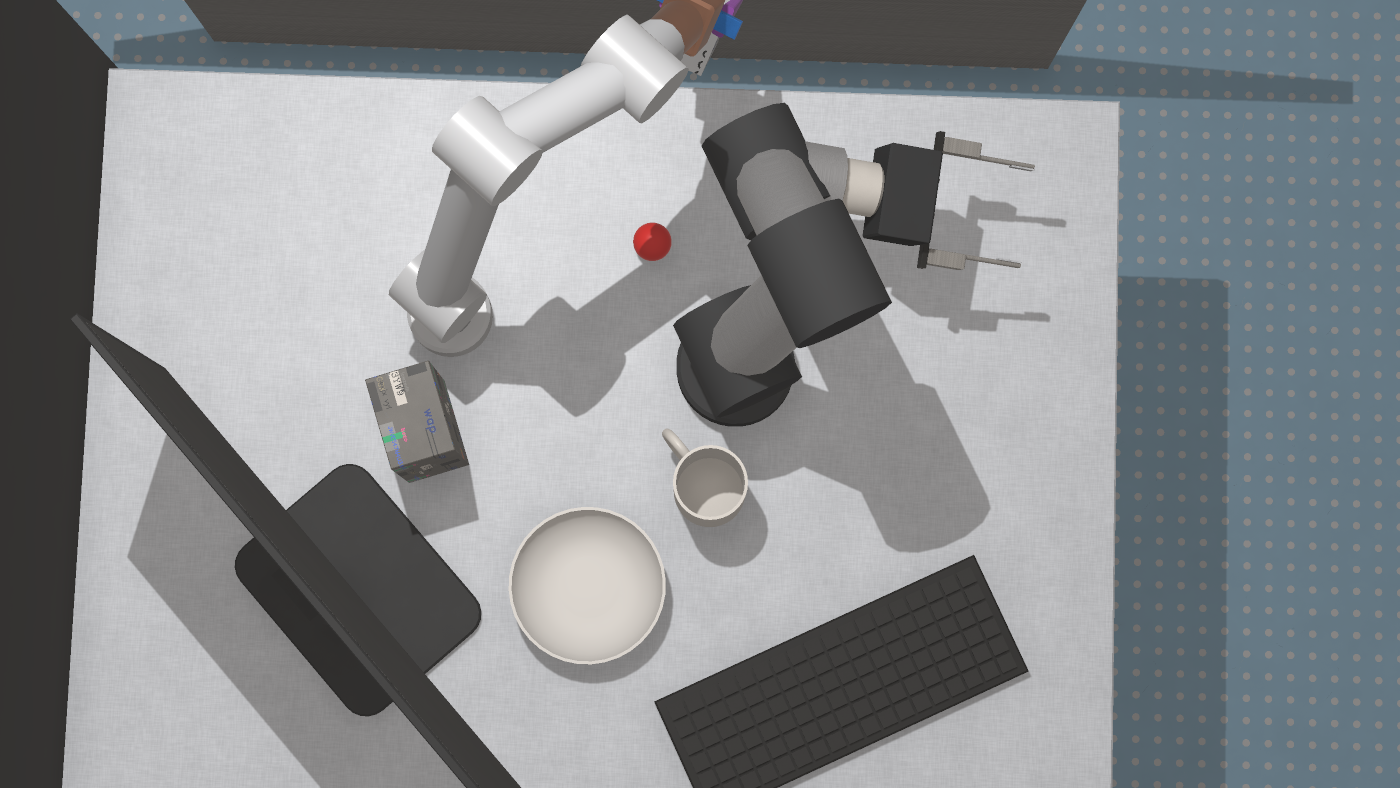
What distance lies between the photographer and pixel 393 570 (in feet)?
8.034

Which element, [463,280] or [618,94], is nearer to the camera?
[618,94]

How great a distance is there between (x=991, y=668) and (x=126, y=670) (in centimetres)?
87.8

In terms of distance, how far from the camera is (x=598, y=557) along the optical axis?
8.061ft

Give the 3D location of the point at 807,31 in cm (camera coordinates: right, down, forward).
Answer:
(13.4, -45.3, 300.8)

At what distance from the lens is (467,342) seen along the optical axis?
245.3 centimetres

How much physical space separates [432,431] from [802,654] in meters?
0.441

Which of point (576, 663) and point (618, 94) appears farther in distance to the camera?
point (576, 663)

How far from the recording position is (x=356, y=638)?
2.025m

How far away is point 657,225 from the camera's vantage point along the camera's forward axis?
247.2 cm

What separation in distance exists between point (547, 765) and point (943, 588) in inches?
17.30

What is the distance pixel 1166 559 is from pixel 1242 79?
63.8 cm

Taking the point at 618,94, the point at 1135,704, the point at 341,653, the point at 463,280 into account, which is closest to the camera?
the point at 618,94

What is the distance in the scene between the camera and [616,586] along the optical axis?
2.453 m

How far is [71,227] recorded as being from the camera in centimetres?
239.5

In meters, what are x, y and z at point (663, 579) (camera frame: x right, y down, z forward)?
(-0.037, 0.186, 2.417)

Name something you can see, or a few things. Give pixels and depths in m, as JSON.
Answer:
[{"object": "ball", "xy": [652, 241], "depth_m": 2.462}, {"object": "bowl", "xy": [587, 585], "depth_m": 2.453}]

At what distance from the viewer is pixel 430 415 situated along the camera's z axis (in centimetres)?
232.4
